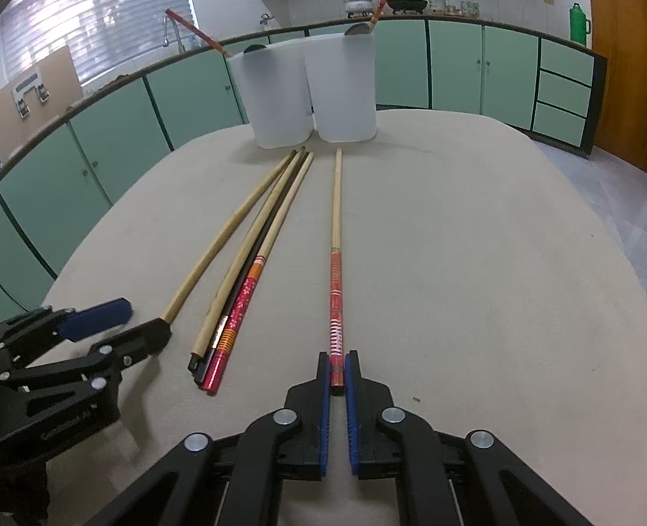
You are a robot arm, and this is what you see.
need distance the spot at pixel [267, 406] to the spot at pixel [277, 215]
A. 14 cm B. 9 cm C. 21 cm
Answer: A
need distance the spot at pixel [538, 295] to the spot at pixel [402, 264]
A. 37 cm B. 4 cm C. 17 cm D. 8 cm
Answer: D
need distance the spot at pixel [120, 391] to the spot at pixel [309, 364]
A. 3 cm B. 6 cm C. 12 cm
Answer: C
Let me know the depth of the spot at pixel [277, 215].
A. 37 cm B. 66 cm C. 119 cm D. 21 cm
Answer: D
